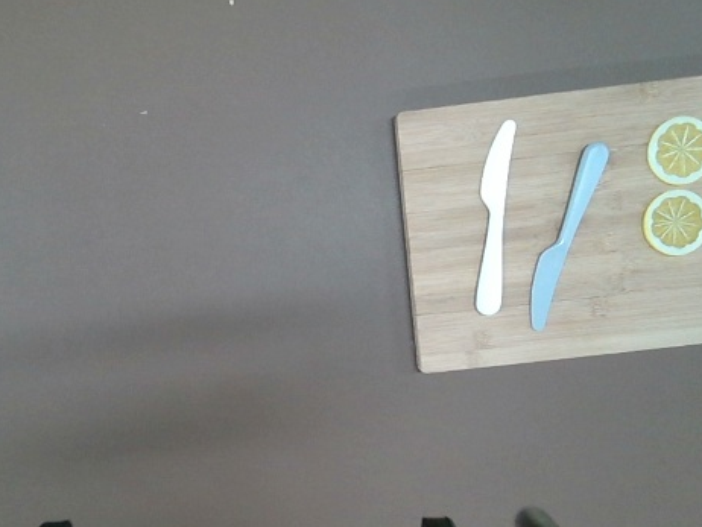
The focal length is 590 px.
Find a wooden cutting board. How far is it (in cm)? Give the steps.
Pixel: (628, 296)
Opposite edges: (579, 91), (607, 352)
Span in the image = √((607 − 579)² + (352 − 91)²) = 262 px
True span ≈ 23.5 cm
Distance from the camera = focal length × true span / span in the image = 590 × 23.5 / 262 = 52.9 cm
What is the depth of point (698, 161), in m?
0.515
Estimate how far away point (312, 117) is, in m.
0.535
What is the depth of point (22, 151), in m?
0.547
